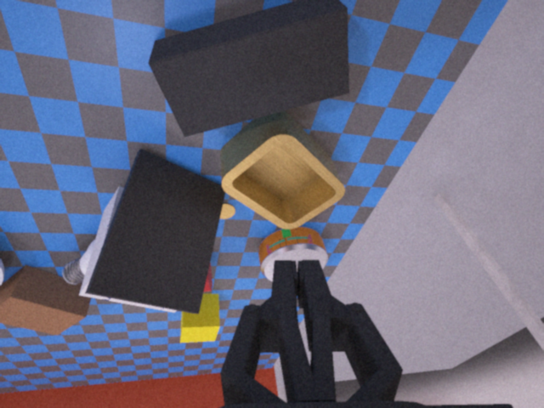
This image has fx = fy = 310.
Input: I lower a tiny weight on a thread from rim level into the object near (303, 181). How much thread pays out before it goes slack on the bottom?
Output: about 32 millimeters
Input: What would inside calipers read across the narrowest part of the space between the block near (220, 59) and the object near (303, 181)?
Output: about 18 millimeters
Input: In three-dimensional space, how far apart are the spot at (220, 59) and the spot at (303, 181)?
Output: about 158 millimeters
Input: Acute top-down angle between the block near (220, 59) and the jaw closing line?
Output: about 11 degrees
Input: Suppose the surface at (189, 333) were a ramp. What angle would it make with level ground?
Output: about 0 degrees
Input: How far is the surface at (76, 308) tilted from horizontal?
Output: about 90 degrees
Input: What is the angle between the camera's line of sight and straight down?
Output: about 47 degrees
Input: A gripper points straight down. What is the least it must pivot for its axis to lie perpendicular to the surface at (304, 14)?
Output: about 89 degrees
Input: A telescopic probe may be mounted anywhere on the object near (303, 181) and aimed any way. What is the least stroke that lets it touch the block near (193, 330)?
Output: about 206 millimeters
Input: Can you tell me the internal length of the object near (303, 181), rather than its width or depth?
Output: about 85 millimeters
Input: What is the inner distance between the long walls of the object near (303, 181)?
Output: about 60 millimeters
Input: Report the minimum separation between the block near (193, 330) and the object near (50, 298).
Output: about 117 millimeters
